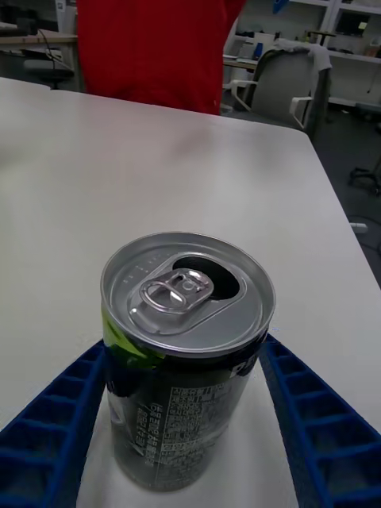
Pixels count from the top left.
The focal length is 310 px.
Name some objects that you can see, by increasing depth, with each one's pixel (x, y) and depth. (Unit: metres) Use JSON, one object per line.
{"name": "gray office chair", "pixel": [282, 91], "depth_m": 2.243}
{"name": "gray office chair", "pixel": [48, 72], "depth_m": 2.808}

